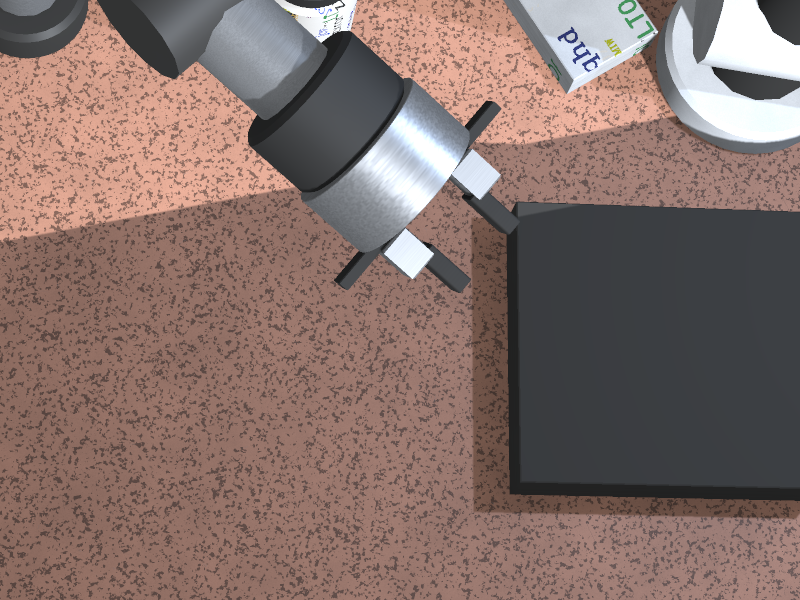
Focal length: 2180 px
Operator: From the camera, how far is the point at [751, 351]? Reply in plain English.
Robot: The camera is 1.38 m from the point at [751, 351].
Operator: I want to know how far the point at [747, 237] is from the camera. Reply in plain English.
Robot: That's 1.40 m.
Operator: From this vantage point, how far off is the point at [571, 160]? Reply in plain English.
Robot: Approximately 1.45 m.
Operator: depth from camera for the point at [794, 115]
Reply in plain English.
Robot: I'd say 1.44 m.
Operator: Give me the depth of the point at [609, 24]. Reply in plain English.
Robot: Around 1.45 m.
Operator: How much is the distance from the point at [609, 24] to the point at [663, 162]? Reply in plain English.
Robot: About 0.10 m apart.
